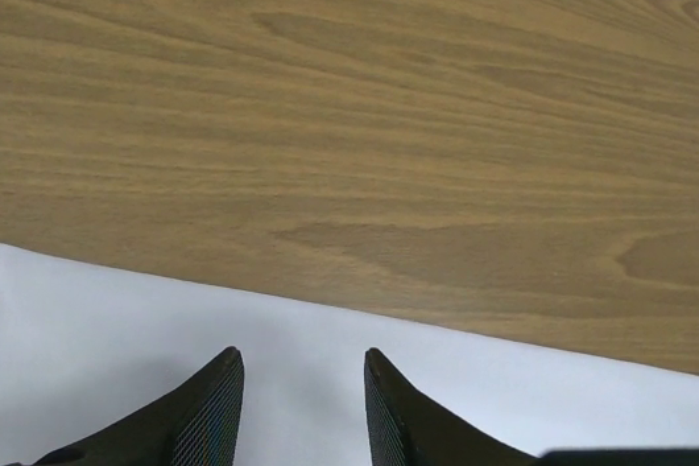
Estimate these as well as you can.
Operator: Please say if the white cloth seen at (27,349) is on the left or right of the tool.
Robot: left
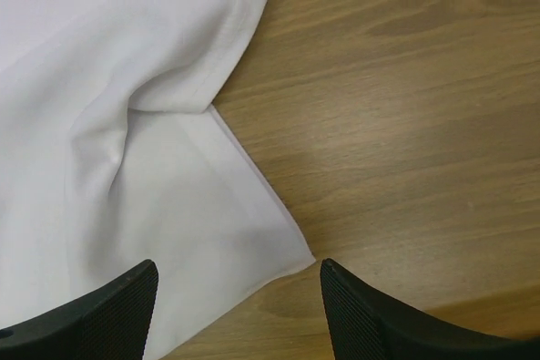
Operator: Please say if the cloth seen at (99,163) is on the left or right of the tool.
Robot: left
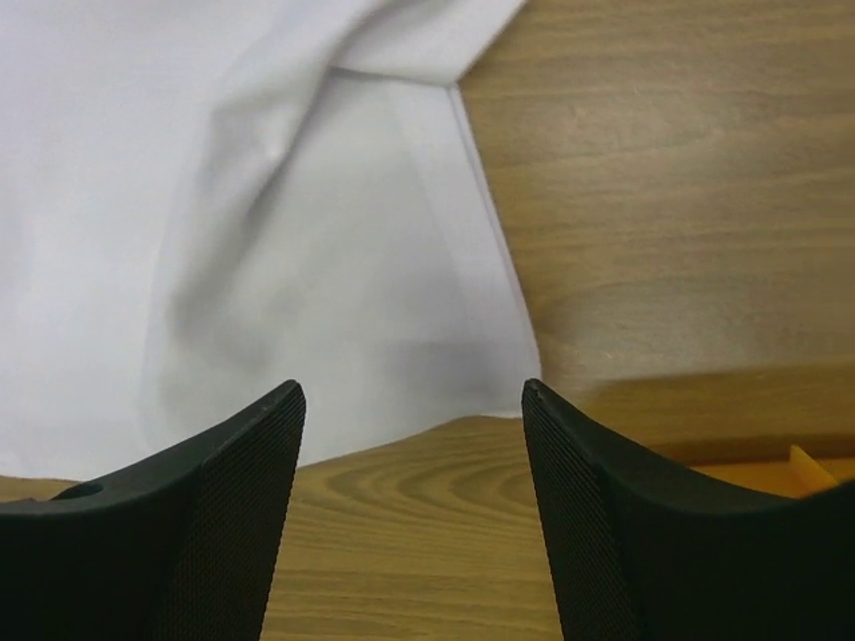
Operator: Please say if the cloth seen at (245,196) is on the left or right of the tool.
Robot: left
